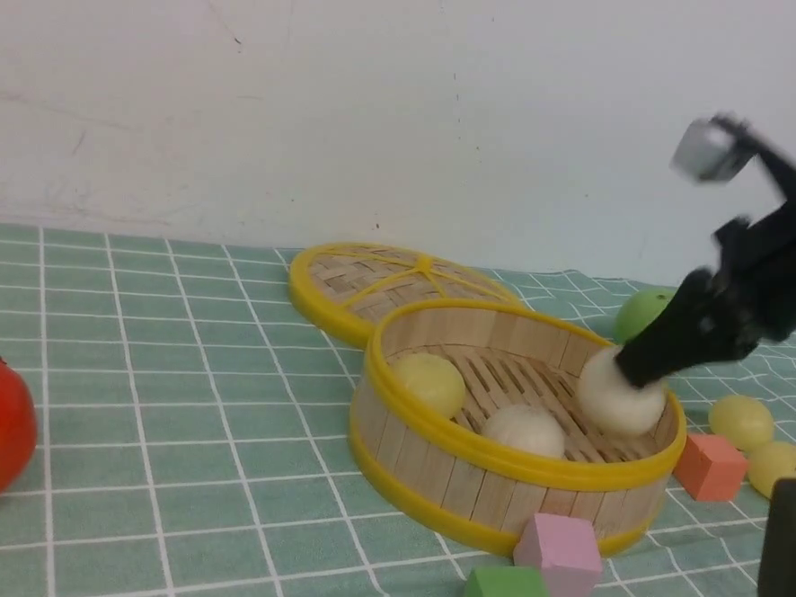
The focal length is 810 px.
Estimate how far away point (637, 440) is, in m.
0.564
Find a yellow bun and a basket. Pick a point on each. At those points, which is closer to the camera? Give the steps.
Yellow bun: at (428, 376), depth ~ 50.0 cm
Basket: at (472, 486), depth ~ 45.0 cm
Depths: 45.0 < 50.0
Closer: basket
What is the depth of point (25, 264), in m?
0.602
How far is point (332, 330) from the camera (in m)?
0.641
